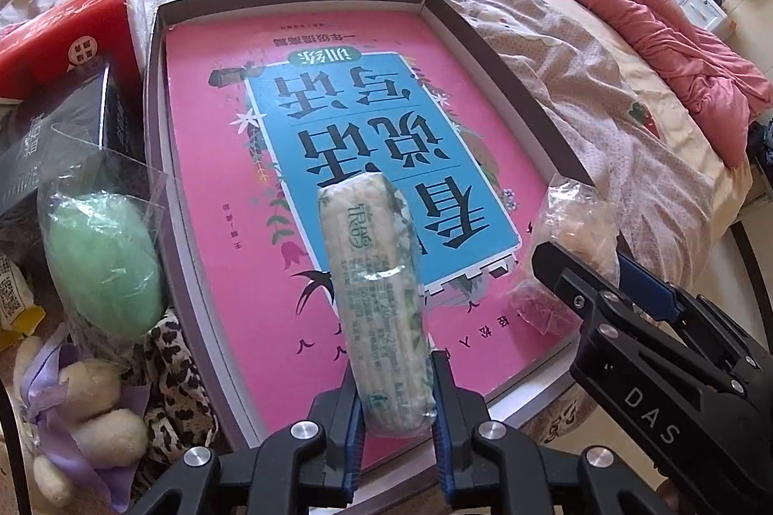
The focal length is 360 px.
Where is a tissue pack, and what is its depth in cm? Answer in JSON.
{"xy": [376, 294], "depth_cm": 9.3}
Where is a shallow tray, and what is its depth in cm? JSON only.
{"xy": [451, 22], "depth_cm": 23.6}
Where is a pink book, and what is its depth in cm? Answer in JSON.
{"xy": [232, 190], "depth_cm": 15.3}
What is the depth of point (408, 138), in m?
0.197
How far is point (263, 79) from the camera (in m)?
0.180
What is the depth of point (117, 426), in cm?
7.8
